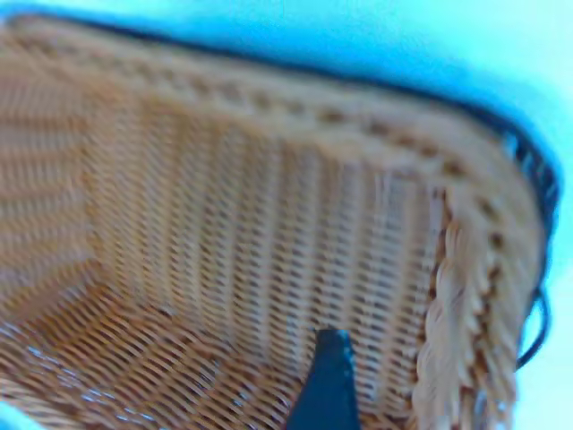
whether the point at (536, 412) is farther from the viewer than the point at (572, 116)
Answer:
Yes.
Camera distance of the point at (540, 337) (centimetres)?
Answer:
29.8 cm.
Give me the range from the camera to the point at (567, 394). In centimetres, please.
Answer:
29.9 cm.
So how far away from us is the point at (565, 343) in this picture (centimetres)?
Answer:
29.3 cm.
Depth reading at the point at (559, 398) (centimetres)?
Answer:
30.1 cm.
